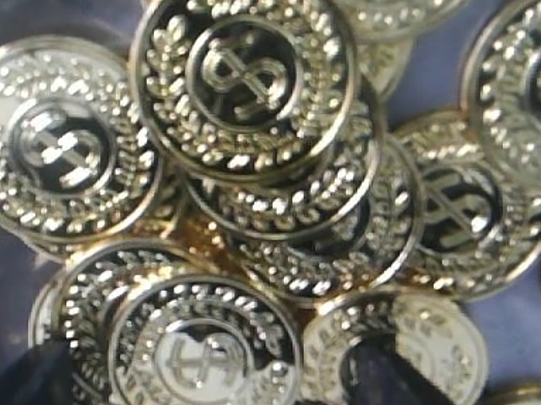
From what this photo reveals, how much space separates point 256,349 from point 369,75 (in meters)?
0.05

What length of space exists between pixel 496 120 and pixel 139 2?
0.06m

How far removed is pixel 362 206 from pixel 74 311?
5.3 centimetres

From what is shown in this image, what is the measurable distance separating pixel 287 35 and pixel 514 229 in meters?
0.05

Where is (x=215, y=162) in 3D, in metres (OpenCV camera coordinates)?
(-0.009, -0.006, 0.111)

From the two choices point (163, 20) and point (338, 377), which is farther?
point (338, 377)

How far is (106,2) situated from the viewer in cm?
10.6

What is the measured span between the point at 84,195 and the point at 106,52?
0.077 feet

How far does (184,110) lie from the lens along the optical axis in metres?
0.11

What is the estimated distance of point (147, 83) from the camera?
10.7 centimetres

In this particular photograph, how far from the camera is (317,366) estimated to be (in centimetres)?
12.5

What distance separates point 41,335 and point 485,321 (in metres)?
0.08

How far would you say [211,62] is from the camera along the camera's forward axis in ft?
0.35

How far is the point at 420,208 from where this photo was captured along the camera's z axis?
11.8 cm

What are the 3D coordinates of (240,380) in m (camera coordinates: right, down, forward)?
(-0.005, 0.031, 0.122)

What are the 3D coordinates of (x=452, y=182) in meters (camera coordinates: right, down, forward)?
(0.030, -0.003, 0.118)

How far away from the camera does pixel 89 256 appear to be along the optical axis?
116mm

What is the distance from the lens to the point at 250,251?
0.12 metres

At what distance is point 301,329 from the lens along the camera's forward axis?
12.2 cm
